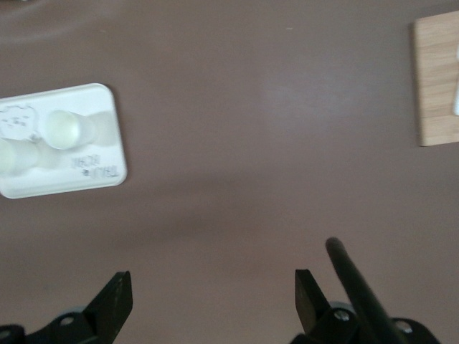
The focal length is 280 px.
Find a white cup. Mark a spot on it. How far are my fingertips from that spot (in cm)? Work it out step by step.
Where the fingertips would meet: pixel (212, 274), depth ≈ 16.4 cm
White cup: pixel (67, 130), depth ≈ 53.6 cm
Ahead = object depth - fingertip depth = 53.6 - 16.4 = 37.2 cm
Right of the fingertips ≈ -30.7 cm
Down from the fingertips ≈ -14.2 cm
Total distance = sqrt(ahead^2 + right^2 + down^2) = sqrt(37.2^2 + (-30.7)^2 + (-14.2)^2) = 50.3 cm
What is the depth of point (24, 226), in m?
0.648
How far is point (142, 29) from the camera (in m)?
0.564
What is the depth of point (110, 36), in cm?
57.1
